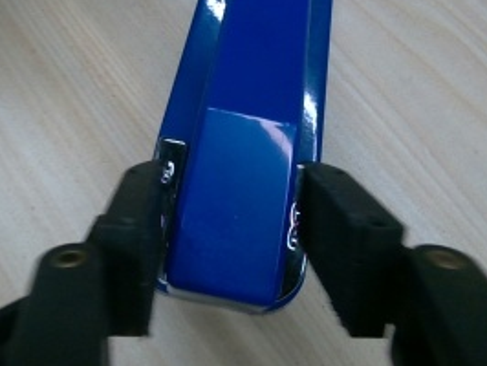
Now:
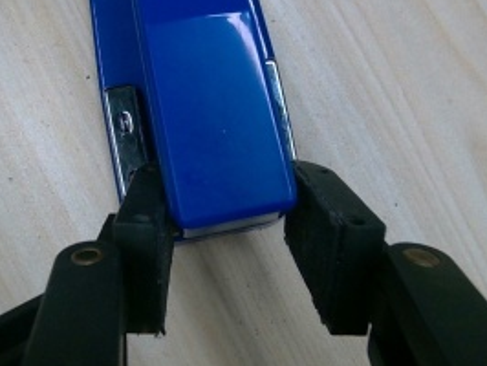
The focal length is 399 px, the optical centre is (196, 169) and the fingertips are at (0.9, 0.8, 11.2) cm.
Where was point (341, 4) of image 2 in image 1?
[354, 81]
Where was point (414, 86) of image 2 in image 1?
[439, 144]
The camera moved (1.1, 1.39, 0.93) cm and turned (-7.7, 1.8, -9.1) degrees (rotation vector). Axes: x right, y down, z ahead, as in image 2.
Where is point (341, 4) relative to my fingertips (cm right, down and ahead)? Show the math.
In image 1: (354, 81)
Lens distortion: small
Without the rotation = (354, 81) rotated by (7.7, -1.8, 9.1) degrees = (361, 51)
Disparity in y = 51 − 4 = 47 px
Pixels from centre = 51 − 169 = -118 px
Depth = (focal length × move down − pixels from centre × move ahead) ÷ disparity = (399 × 1.39 − (-118) × 0.93) ÷ 47 = (554.61 − (-109.74)) ÷ 47 = 664.35 ÷ 47 = 14.1 cm
Right of the camera = (x − centre x) × depth ÷ focal length = (341 − 196) × 14.1 ÷ 399 = 5.1 cm
Down from the camera = (y − centre y) × depth ÷ focal length = (4 − 169) × 14.1 ÷ 399 = -5.8 cm
From the fingertips = (right, down, depth) − fingertips = (5.1, -5.8, 14.1) − (0.9, 0.8, 11.2) = (4.2, -6.6, 2.9) cm
Between the fingers? no
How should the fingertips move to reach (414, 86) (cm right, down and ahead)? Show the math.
In image 1: (439, 144)
Lens distortion: small
Without the rotation = (439, 144) rotated by (7.7, -1.8, 9.1) degrees = (430, 128)
Disparity in y = 128 − 86 = 42 px
Pixels from centre = 128 − 169 = -41 px
Depth = (focal length × move down − pixels from centre × move ahead) ÷ disparity = (399 × 1.39 − (-41) × 0.93) ÷ 42 = (554.61 − (-38.13)) ÷ 42 = 592.74 ÷ 42 = 14.1 cm
Right of the camera = (x − centre x) × depth ÷ focal length = (414 − 196) × 14.1 ÷ 399 = 7.7 cm
Down from the camera = (y − centre y) × depth ÷ focal length = (86 − 169) × 14.1 ÷ 399 = -2.9 cm
From the fingertips = (right, down, depth) − fingertips = (7.7, -2.9, 14.1) − (0.9, 0.8, 11.2) = (6.8, -3.7, 2.9) cm
Between the fingers? no
